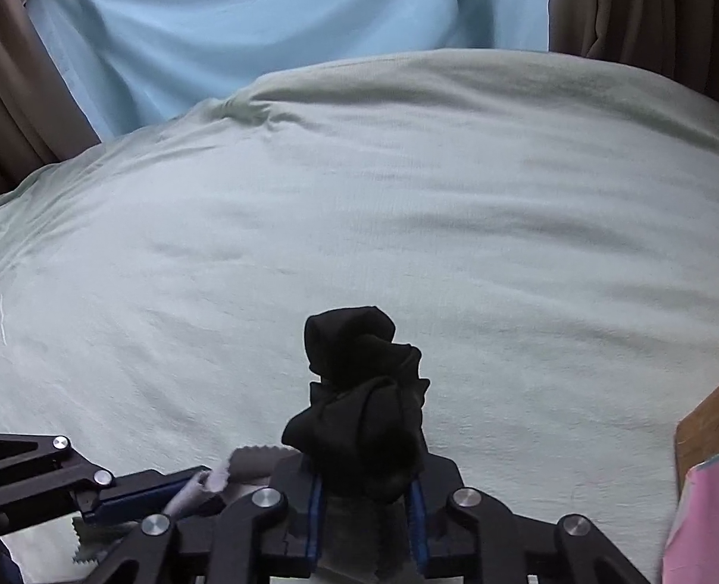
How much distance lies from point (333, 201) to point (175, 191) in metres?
0.192

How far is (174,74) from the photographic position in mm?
726

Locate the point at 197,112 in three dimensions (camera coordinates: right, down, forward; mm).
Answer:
(-268, -308, 516)

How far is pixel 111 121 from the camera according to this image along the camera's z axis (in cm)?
82.5

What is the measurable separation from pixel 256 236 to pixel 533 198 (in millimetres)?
192

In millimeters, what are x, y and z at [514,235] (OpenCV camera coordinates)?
(93, -36, 204)

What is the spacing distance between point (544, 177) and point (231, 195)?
9.94 inches

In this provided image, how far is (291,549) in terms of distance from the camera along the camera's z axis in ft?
0.198

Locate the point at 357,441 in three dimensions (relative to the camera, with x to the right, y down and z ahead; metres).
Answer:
(-0.001, 0.036, 0.084)

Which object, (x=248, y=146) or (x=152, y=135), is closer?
(x=248, y=146)

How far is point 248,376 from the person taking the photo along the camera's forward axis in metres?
0.169

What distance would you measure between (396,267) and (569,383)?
109 millimetres

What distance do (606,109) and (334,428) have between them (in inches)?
17.44

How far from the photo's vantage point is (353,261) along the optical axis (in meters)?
0.211

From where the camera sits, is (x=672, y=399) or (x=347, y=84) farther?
(x=347, y=84)

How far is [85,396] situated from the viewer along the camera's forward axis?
6.99 inches

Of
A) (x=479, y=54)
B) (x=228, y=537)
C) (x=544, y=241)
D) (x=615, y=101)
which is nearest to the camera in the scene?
(x=228, y=537)

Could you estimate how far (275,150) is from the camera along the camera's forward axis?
0.342 meters

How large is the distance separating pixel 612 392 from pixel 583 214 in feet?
0.419

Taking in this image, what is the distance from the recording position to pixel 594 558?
46mm

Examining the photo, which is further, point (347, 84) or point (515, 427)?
point (347, 84)

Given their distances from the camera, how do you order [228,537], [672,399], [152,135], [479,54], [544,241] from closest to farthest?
[228,537], [672,399], [544,241], [479,54], [152,135]

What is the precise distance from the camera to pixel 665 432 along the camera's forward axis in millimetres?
110
